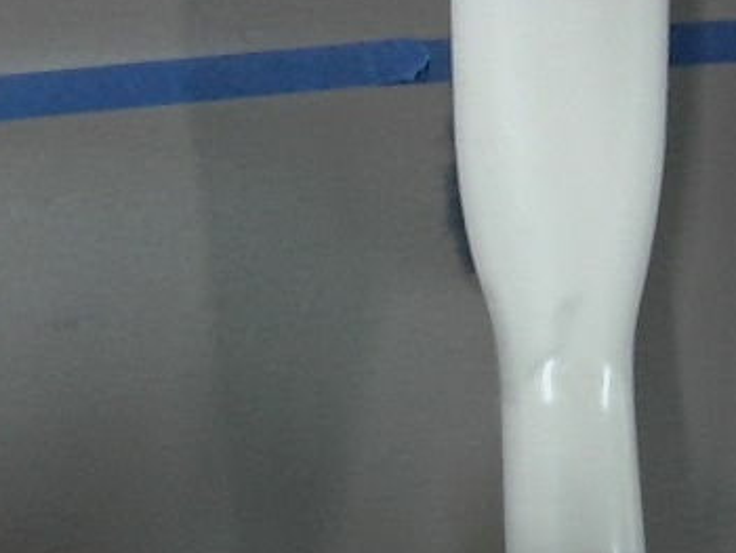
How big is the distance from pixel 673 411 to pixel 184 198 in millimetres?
121

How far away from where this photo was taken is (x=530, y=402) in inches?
6.92

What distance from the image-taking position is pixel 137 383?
0.732ft

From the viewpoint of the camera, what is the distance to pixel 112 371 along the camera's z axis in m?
0.224

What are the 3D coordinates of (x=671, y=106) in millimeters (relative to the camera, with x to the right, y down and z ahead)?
(70, -39, 220)

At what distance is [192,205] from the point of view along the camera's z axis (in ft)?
0.736

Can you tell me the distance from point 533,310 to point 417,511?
65 mm

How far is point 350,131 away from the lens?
0.732 ft

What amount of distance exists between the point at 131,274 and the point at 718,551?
0.146 metres

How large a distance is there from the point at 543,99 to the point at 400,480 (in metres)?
0.092

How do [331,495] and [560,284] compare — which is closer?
[560,284]

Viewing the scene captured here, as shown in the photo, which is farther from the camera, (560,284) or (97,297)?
(97,297)

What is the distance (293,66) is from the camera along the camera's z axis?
0.736ft

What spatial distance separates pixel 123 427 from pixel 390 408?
5.9cm

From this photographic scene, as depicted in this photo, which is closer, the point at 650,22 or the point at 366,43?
the point at 650,22

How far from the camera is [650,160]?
0.181m

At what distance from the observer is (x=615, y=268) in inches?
6.96

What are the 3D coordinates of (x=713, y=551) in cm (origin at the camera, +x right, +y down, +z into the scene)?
(7.9, 6.3, 21.4)

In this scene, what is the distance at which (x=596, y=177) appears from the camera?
176mm

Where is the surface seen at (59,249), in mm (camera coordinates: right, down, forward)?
(-67, -6, 225)
